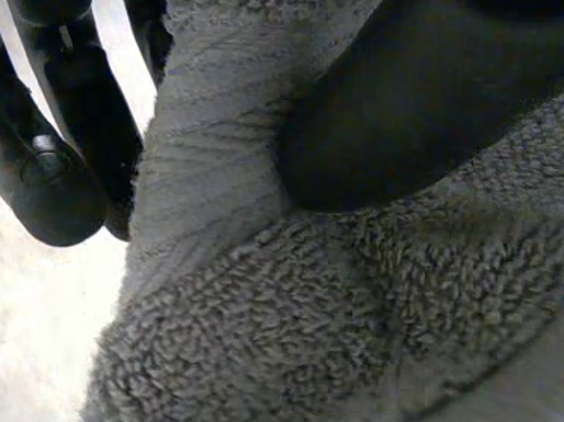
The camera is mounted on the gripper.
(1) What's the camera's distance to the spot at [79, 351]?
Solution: 61.6 cm.
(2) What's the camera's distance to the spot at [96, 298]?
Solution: 66.0 cm.
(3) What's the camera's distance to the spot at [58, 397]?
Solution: 58.4 cm.
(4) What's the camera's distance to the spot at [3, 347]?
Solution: 63.0 cm.
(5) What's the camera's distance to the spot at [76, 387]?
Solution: 58.9 cm.
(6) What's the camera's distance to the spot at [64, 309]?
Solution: 65.5 cm.
